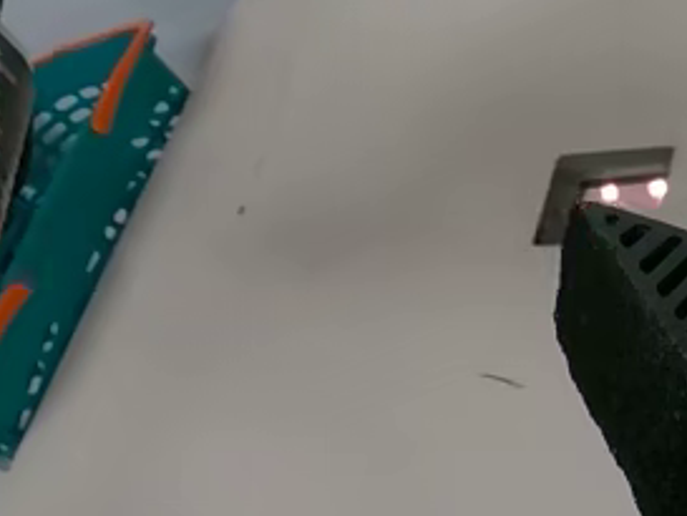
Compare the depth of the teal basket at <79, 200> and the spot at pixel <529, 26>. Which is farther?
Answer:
the teal basket at <79, 200>
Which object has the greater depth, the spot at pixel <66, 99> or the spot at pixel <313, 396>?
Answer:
the spot at pixel <66, 99>
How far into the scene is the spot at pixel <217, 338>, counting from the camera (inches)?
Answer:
23.6 inches
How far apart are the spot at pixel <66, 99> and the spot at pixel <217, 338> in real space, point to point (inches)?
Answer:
16.7 inches
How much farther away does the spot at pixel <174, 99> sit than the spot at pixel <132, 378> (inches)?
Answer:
6.0 inches
